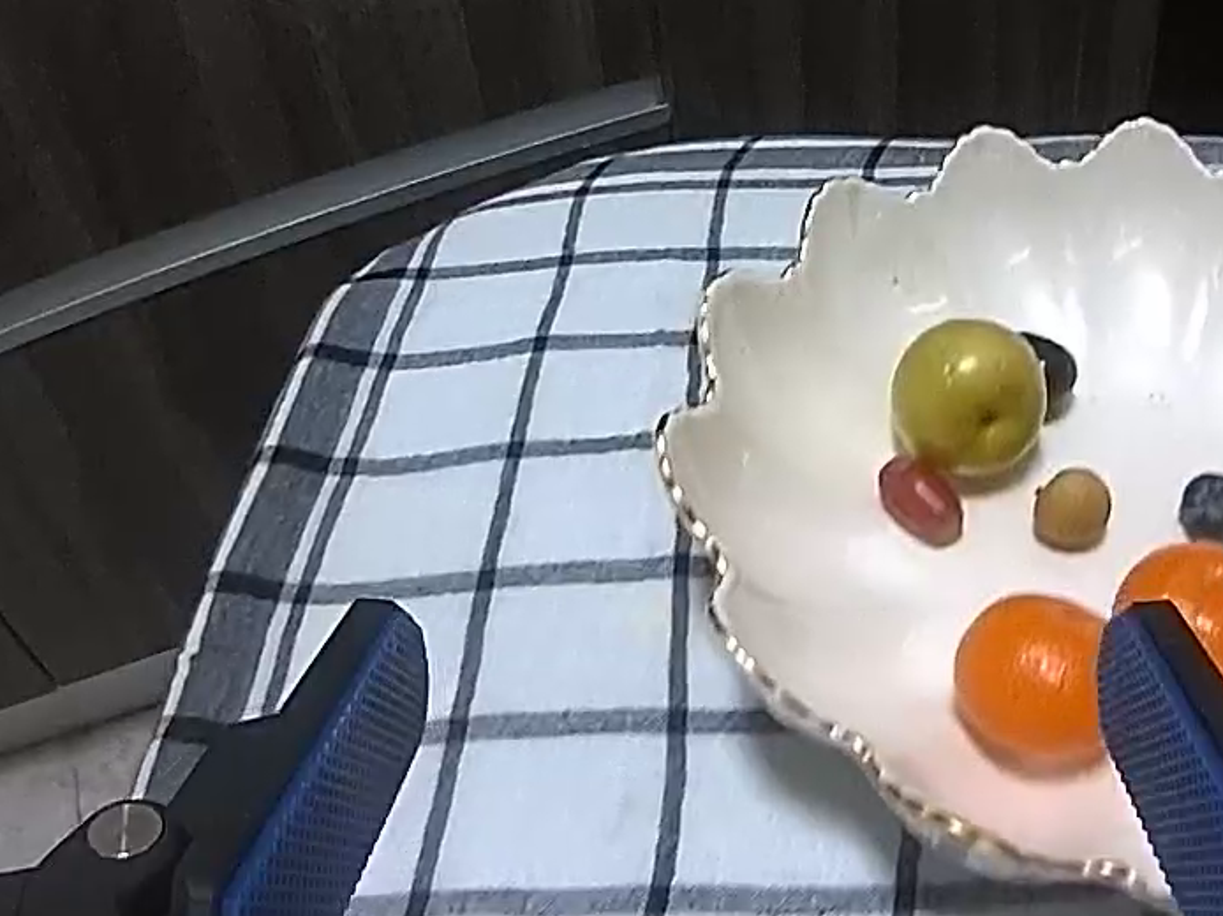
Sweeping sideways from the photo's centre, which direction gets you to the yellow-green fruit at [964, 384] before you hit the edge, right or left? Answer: Right.
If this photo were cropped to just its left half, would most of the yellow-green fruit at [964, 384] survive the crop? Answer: No.
